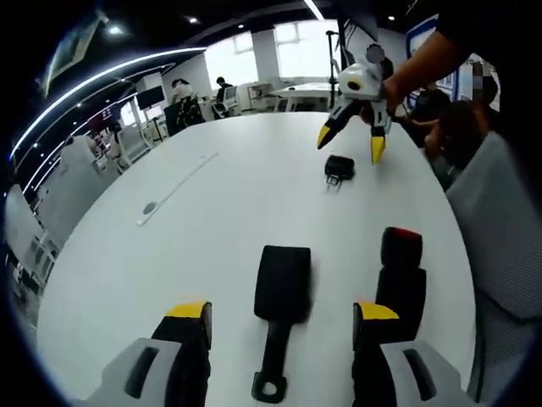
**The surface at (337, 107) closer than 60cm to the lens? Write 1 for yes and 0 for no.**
1

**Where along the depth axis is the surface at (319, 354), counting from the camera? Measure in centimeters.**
roughly 12.6cm

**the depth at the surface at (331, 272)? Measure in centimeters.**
roughly 18.6cm

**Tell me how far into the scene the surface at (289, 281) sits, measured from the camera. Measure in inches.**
roughly 6.1in

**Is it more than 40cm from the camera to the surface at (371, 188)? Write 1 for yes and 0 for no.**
0

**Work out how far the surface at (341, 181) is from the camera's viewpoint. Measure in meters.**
roughly 0.295m

